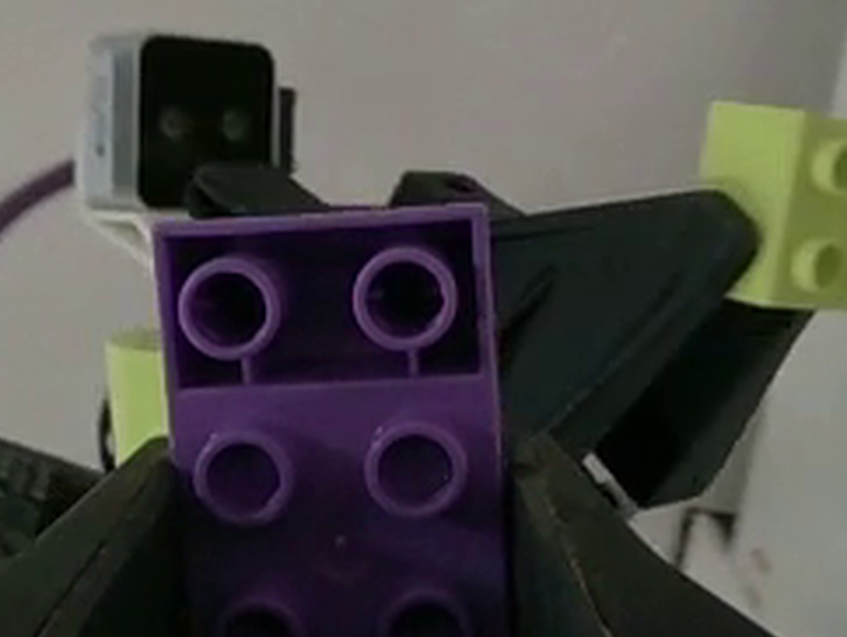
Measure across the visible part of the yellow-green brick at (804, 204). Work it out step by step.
Physical span ≈ 3.1 cm
Endpoints: (787, 307), (819, 117)
Span in pixels = sqrt((819 - 787)^2 + (307 - 117)^2) = 193 px
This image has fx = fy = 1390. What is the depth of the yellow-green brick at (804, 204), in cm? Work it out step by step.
Distance from the camera = focal length * physical span / span in pixels = 1390 * 3.1 / 193 = 22.3 cm
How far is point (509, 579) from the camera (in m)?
0.131
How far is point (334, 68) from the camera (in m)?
0.722
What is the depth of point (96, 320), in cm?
73.2
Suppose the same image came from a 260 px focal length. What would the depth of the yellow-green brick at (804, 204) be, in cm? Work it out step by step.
Distance from the camera = focal length * physical span / span in pixels = 260 * 3.1 / 193 = 4.2 cm
